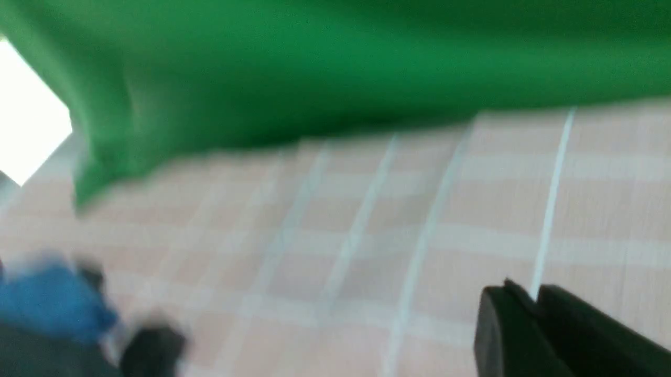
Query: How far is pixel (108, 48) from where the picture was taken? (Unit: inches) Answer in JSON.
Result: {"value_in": 14.4}
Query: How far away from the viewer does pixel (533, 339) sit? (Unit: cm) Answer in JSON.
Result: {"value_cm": 8.6}
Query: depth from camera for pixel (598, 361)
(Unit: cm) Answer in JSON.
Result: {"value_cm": 8.0}
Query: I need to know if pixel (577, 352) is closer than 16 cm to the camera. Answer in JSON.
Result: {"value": true}
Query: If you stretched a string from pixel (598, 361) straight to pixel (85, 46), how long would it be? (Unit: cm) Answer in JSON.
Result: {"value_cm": 41.2}
